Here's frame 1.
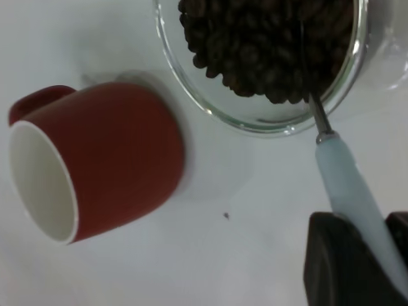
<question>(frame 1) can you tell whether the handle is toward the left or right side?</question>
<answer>Left</answer>
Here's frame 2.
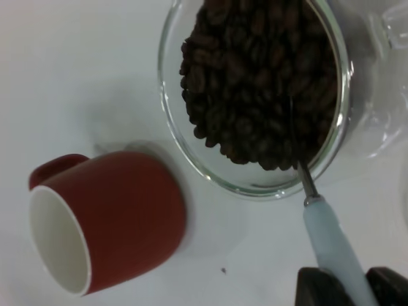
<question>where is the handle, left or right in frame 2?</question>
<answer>Left</answer>
